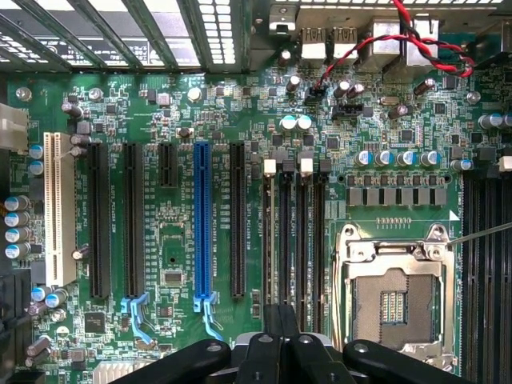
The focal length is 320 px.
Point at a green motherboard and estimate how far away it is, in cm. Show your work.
Pixel: (273, 228)
Endpoints: (257, 74), (263, 323)
Apparent size = √((263 - 257)² + (323 - 74)²) = 249 px
Physical size ≈ 15.1 cm
Distance from the camera = focal length × physical size / apparent size = 320 × 15.1 / 249 = 19.4 cm
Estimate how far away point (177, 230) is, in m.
0.190
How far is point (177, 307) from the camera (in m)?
0.191
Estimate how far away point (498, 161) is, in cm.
19.2
